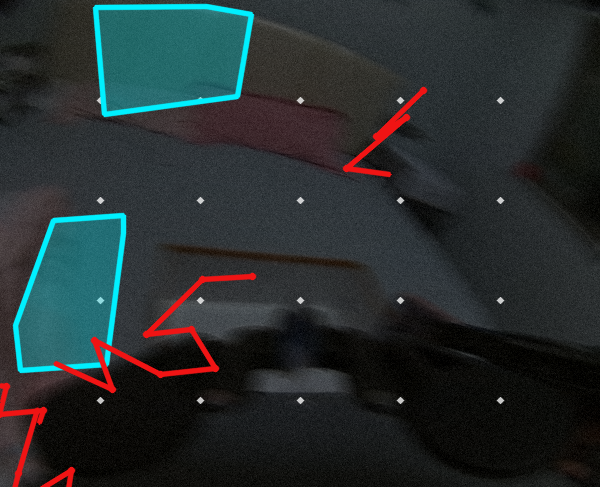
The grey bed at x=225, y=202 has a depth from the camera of 67.8 cm.
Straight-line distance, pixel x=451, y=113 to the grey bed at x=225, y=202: 161.6 cm.
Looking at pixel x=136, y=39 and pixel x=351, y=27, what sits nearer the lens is pixel x=136, y=39.
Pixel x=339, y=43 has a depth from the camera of 111.7 cm.
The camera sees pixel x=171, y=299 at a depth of 39.8 cm.
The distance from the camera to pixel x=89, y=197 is 48.9 cm.
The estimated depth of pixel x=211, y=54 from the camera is 97.8 cm.
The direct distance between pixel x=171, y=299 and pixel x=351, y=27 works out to 144.1 cm.
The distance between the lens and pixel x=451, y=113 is 147.8 cm.
